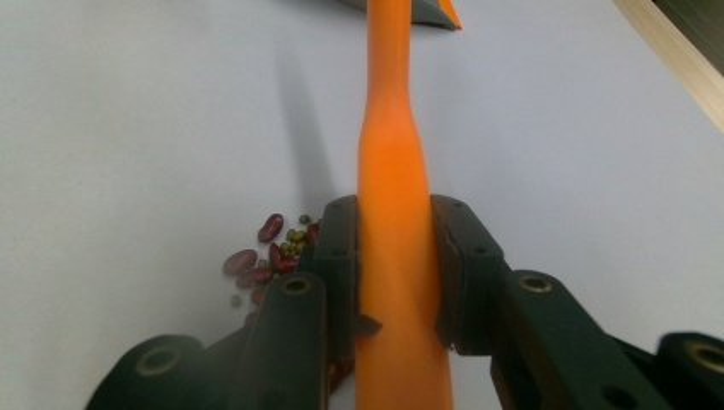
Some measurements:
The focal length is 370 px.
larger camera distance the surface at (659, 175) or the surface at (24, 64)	the surface at (659, 175)
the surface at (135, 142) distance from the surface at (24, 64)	83 mm
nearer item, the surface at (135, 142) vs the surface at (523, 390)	the surface at (523, 390)
